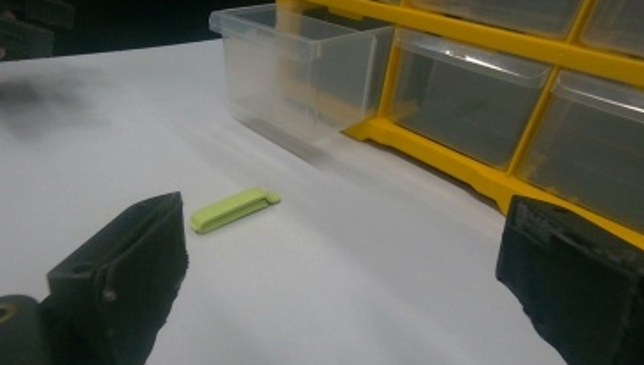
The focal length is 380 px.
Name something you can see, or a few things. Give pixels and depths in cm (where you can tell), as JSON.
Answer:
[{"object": "clear drawer", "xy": [300, 69]}, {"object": "green clip", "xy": [234, 209], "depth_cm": 24.9}, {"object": "yellow organiser", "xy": [546, 79], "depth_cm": 24.8}]

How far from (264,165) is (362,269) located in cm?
13.1

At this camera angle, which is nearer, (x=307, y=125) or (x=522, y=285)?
(x=522, y=285)

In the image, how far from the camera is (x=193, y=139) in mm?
342

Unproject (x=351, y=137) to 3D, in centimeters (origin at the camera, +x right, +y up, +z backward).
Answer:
(2.8, 4.3, -37.3)

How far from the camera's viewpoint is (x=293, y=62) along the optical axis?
278 millimetres

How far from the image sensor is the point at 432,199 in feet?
0.978

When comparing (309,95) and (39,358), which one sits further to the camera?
(309,95)

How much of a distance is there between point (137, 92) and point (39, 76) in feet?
0.427

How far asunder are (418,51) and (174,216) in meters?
0.263

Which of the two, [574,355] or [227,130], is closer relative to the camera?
[574,355]

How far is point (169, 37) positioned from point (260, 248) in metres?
0.485

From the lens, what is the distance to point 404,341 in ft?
0.624

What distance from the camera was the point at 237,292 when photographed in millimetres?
205

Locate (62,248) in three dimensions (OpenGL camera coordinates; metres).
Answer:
(-0.154, -0.039, -0.217)

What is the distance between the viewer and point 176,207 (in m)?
0.085

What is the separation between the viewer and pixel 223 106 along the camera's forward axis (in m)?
0.410

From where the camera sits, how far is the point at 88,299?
5.8cm
